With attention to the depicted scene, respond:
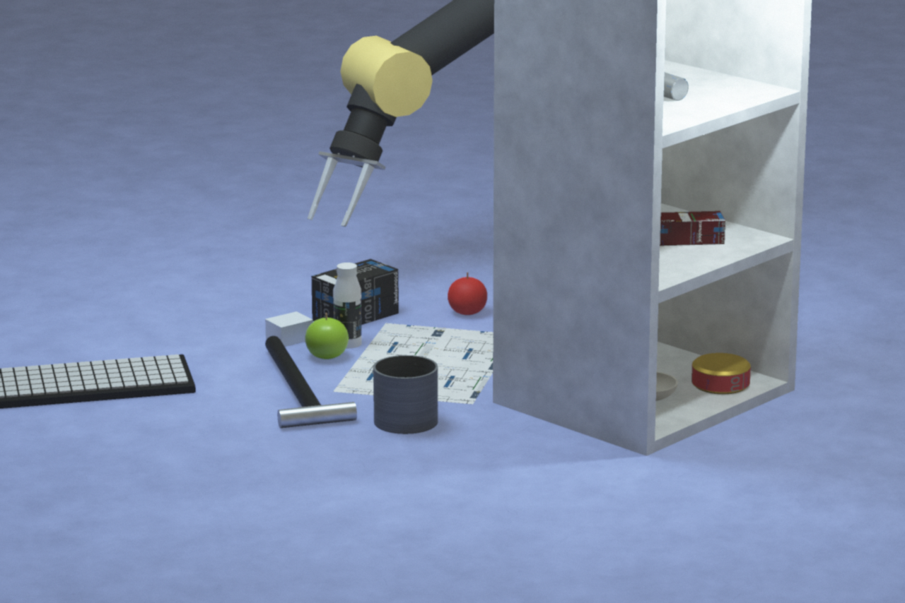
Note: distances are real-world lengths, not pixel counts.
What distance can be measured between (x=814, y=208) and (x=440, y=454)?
127.7 centimetres

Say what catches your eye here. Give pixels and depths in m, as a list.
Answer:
- block (288, 327): 4.297 m
- box (372, 287): 4.386 m

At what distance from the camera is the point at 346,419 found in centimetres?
401.0

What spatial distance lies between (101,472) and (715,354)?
3.015 feet

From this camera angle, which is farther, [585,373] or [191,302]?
[191,302]

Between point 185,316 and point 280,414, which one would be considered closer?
point 280,414

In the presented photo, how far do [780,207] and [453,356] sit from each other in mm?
562

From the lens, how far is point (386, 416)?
13.047ft

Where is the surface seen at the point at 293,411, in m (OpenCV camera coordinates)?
(-0.224, 0.155, 3.991)

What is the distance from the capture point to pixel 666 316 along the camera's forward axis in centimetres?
424.9

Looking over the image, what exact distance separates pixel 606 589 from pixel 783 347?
0.729 metres

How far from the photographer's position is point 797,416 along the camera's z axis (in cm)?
403.5

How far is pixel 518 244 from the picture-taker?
3971 millimetres

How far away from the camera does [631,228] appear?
381.5cm

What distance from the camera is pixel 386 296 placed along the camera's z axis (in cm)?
441.2

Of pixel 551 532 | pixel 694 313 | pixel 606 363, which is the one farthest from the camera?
pixel 694 313

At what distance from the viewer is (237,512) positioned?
3.725 m

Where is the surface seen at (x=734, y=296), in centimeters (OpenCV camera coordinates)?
(41.4, -0.8, 414.5)
